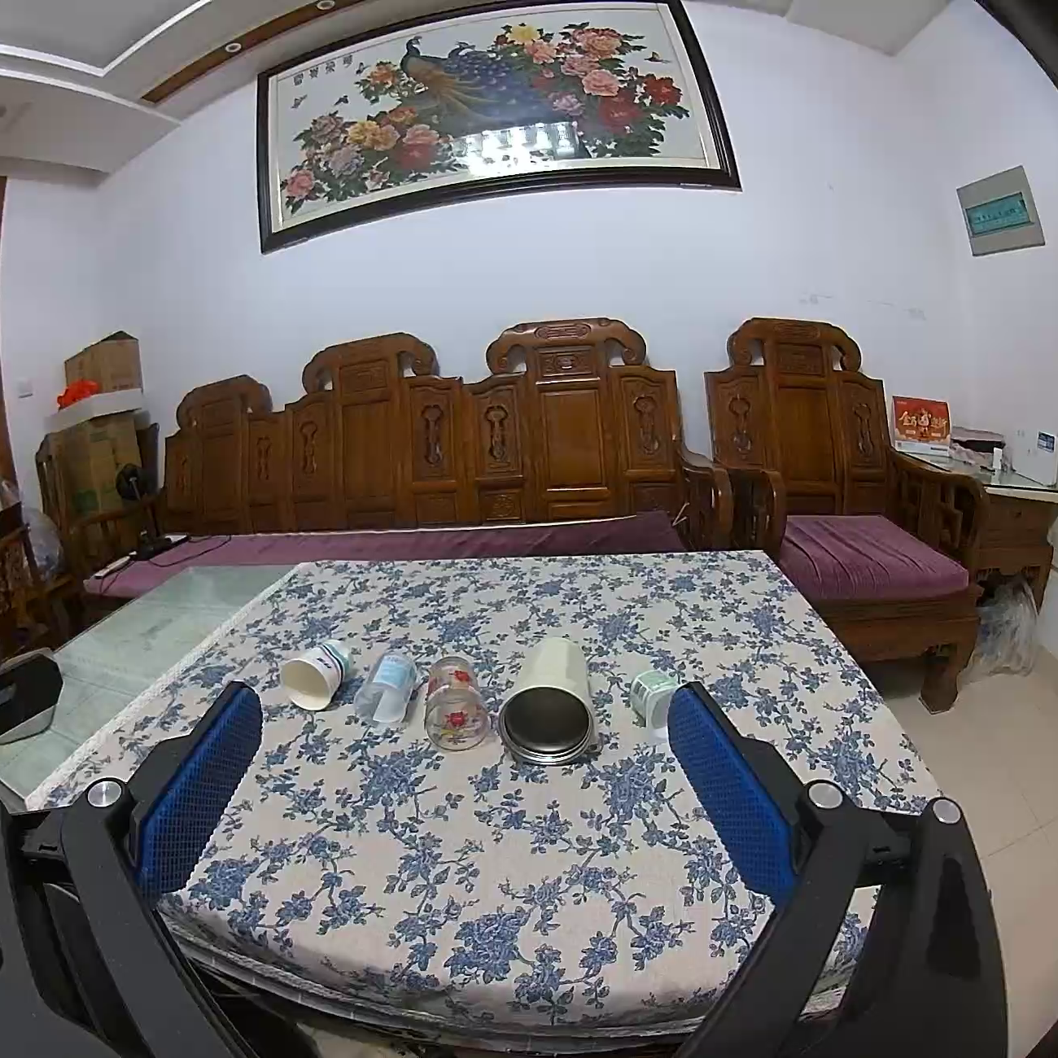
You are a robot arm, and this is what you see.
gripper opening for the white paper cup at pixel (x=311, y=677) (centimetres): 6.5
